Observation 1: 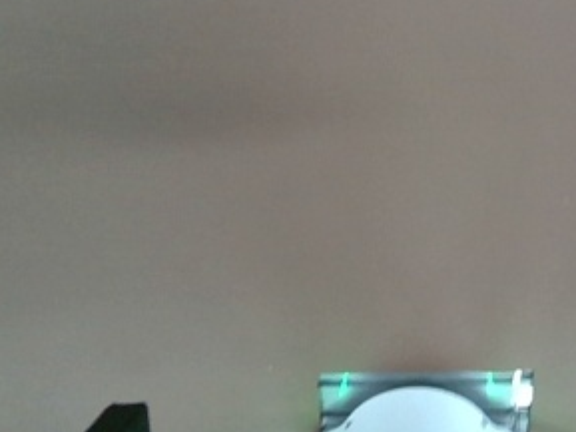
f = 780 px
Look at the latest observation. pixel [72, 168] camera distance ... 65.1 centimeters.
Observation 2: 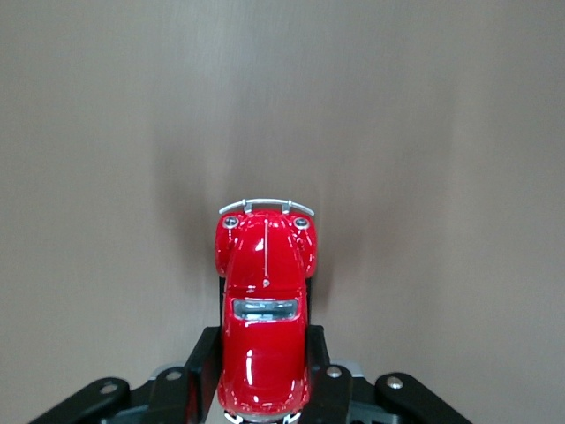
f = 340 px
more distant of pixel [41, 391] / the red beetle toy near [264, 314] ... Pixel [41, 391].
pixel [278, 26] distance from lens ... 15.0 centimeters.
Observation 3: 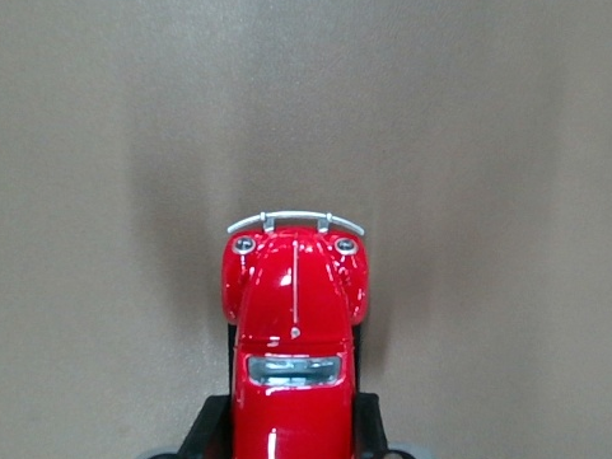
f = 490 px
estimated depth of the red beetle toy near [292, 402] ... 13.1 centimeters.
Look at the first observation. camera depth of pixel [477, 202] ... 61.5 centimeters.
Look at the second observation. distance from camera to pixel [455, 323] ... 17.8 centimeters.
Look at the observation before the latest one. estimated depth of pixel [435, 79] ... 15.7 centimeters.
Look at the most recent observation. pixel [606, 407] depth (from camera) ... 17.4 centimeters.
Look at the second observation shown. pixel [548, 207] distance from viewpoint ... 17.0 centimeters.
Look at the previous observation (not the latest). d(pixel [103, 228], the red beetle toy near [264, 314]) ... 9.0 centimeters.
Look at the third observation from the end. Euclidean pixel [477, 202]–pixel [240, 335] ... 24.8 centimeters.
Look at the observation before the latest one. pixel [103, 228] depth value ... 16.2 centimeters.
